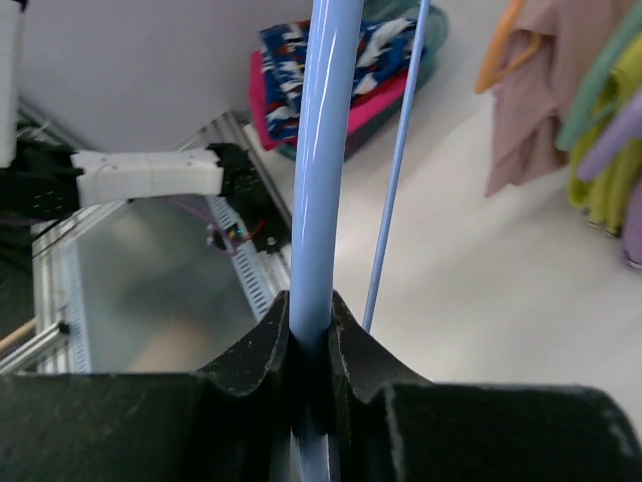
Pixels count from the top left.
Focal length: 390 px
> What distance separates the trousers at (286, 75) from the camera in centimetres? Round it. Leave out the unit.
66
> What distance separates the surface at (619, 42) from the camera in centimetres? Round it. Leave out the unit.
22
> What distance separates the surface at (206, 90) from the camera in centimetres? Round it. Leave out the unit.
85
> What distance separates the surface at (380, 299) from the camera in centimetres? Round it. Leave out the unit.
58
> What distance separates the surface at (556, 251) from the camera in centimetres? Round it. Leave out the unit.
52
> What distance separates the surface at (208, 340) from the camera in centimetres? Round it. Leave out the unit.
66
